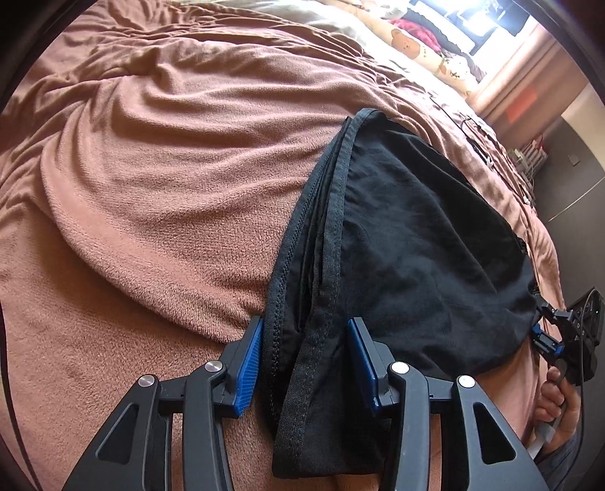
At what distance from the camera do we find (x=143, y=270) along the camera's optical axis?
92mm

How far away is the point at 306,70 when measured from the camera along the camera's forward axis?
0.221 metres

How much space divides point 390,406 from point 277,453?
54 mm

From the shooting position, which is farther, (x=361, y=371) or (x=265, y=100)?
(x=265, y=100)

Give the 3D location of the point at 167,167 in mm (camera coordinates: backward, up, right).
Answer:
(-126, 62, -91)

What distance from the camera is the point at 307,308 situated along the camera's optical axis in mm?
117

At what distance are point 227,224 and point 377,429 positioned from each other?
13.7cm

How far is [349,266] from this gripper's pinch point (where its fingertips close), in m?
0.041

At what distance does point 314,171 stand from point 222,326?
12.5 centimetres

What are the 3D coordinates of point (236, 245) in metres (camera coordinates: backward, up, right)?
(-0.122, 0.008, -0.036)

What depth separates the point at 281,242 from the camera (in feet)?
0.429

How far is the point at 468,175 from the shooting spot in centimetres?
27.4

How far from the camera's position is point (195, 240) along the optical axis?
0.374 ft

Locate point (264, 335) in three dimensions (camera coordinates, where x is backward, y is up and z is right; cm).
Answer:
(-10.3, -3.4, -1.8)

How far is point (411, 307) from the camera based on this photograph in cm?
13.2

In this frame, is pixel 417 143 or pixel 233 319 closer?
pixel 233 319

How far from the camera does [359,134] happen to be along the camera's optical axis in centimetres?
19.6

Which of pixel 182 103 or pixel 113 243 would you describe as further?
pixel 182 103

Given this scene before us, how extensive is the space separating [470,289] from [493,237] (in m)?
0.082

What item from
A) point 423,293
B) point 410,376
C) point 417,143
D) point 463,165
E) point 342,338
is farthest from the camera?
point 463,165

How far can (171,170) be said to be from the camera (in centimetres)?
12.6

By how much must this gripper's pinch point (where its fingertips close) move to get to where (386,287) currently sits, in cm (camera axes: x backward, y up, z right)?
(-0.3, 1.9, 5.0)

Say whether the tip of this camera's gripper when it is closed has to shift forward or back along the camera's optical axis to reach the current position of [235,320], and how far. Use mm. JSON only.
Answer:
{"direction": "back", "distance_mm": 26}

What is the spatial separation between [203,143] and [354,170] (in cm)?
11.9

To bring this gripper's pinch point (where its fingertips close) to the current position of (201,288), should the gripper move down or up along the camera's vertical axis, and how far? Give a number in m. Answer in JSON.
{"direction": "up", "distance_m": 0.022}

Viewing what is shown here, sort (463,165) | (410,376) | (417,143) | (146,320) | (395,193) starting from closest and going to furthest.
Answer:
1. (410,376)
2. (146,320)
3. (395,193)
4. (417,143)
5. (463,165)

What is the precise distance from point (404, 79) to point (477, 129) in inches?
12.25
